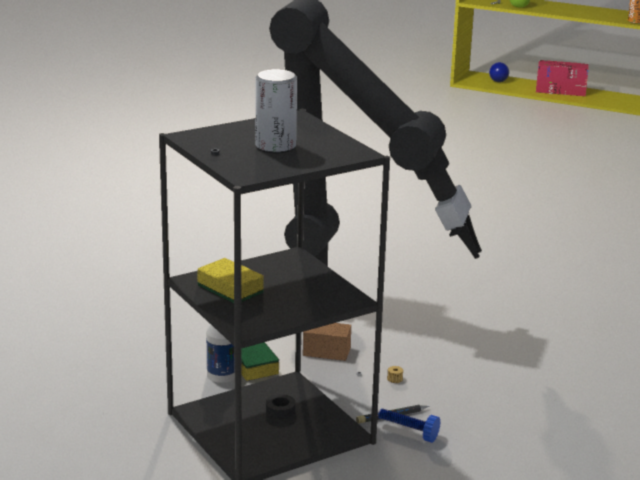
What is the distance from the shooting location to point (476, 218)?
10.440ft

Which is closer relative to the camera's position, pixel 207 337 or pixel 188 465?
pixel 188 465

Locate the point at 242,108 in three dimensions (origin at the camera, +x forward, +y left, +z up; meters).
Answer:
(3.920, 0.241, 0.408)

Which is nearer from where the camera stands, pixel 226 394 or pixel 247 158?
pixel 247 158

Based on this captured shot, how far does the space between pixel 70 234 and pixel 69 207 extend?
167 millimetres

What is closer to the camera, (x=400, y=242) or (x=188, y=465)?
(x=188, y=465)

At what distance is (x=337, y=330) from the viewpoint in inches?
99.15

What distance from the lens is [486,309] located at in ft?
8.969

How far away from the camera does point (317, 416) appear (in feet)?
7.568

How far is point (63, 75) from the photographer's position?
418.6 cm

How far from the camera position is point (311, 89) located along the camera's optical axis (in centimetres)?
251.3

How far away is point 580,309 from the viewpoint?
274.4 centimetres

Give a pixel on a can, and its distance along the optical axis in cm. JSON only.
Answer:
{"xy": [276, 111], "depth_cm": 199.8}

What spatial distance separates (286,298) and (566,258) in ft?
3.437

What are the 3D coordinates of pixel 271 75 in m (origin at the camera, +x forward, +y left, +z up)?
(2.004, 0.077, 0.261)

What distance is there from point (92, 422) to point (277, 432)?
0.340m

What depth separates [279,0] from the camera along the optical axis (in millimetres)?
5176

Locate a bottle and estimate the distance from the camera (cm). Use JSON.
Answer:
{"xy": [219, 357], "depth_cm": 240.9}

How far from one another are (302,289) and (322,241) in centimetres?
43.7
